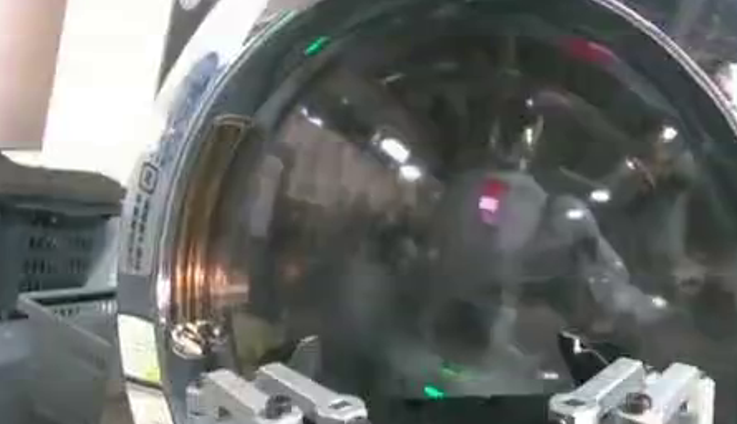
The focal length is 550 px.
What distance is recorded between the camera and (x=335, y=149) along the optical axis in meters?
0.459

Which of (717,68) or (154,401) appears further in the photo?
(154,401)

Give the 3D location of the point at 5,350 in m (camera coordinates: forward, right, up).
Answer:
(1.484, -0.930, -0.356)

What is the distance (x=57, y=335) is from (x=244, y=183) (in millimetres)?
861

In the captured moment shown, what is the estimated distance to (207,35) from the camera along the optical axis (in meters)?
0.440

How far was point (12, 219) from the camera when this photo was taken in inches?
63.01

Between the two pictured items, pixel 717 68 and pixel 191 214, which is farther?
pixel 191 214

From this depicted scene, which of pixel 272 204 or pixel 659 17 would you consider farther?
pixel 272 204

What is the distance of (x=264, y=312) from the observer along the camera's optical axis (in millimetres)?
486

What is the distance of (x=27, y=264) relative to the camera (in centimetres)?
165.5

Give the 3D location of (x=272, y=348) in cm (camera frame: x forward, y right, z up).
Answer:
(48.3, -8.2, -11.8)

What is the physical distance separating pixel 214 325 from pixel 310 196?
0.137 metres

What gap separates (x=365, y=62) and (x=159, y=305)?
0.256 metres

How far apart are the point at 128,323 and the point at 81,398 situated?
30.37 inches

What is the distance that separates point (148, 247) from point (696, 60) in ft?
1.362

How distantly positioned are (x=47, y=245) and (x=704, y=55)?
179.6 centimetres

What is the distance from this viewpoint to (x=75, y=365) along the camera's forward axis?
1091 mm

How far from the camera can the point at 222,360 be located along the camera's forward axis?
18.66 inches

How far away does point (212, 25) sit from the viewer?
439 mm

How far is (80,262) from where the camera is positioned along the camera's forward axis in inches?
69.40

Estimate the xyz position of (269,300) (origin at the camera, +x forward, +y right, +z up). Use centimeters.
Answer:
(48.6, -8.5, -7.7)
